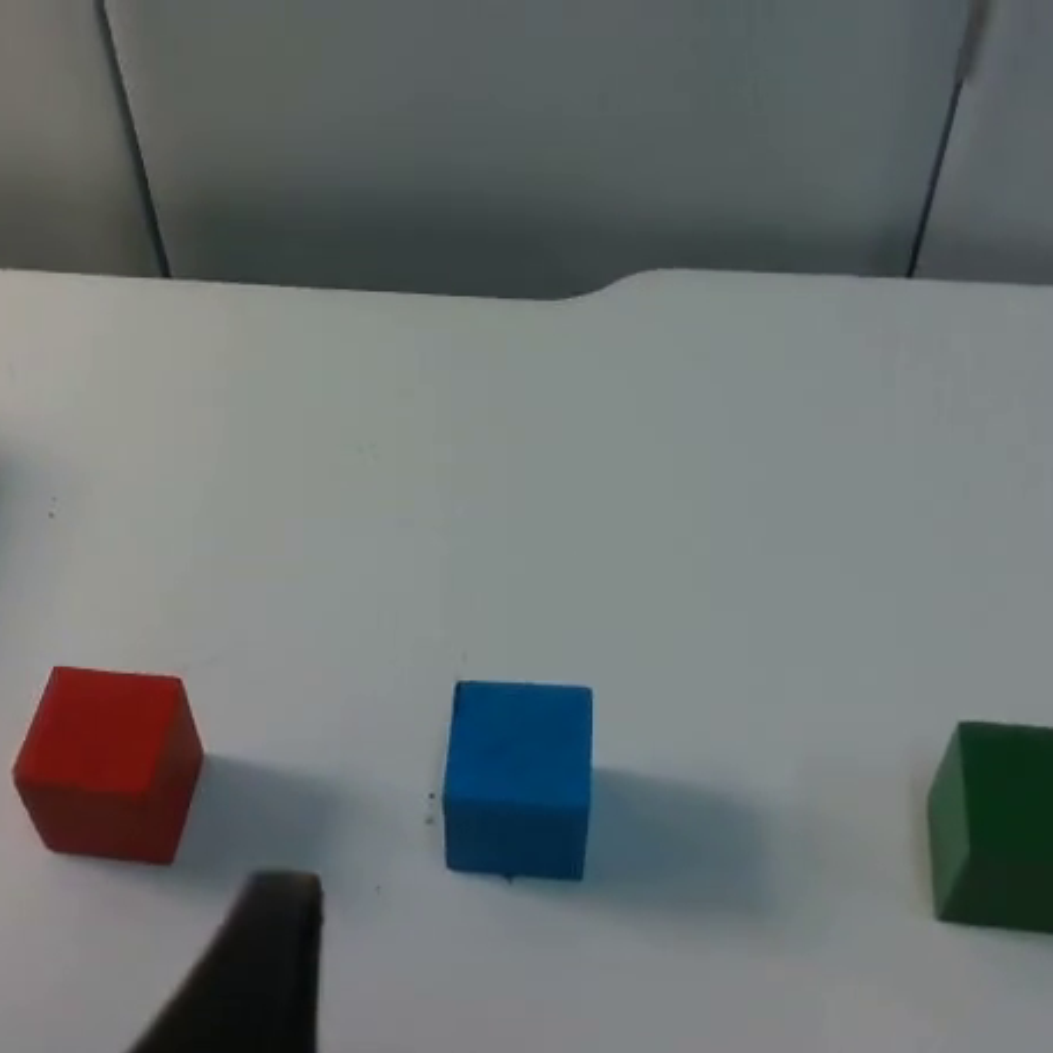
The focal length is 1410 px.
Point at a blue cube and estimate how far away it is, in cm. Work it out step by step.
Location: (519, 769)
Edge pixels: (512, 876), (521, 684)
Size in pixels = √((521 − 512)² + (876 − 684)²) = 192 px
Physical size ≈ 6.9 cm
Distance = focal length × physical size ÷ size in pixels = 1410 × 6.9 ÷ 192 = 50.7 cm
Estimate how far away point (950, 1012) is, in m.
0.463
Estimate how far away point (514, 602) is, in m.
0.587
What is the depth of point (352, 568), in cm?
60.6
